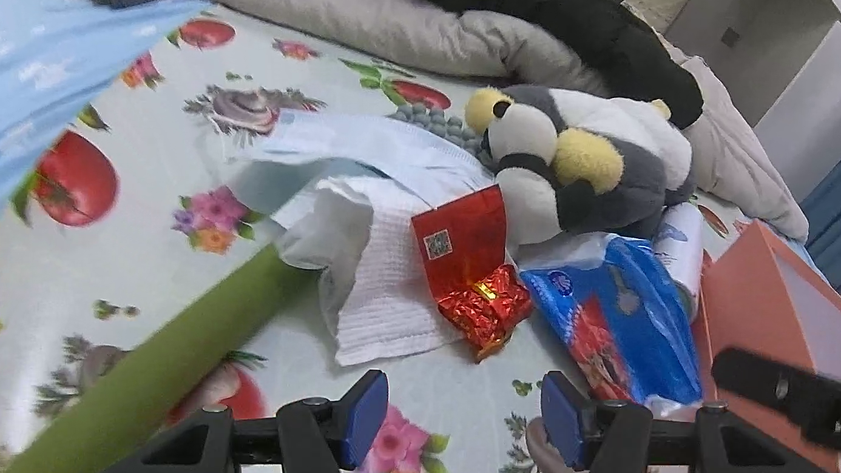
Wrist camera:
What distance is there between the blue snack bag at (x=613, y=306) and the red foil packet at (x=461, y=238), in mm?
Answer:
Approximately 130mm.
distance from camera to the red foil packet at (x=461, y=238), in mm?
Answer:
Approximately 257mm.
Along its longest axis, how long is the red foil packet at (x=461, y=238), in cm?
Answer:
Approximately 9.4cm.
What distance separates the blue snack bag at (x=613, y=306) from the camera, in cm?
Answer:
Approximately 31.5cm.
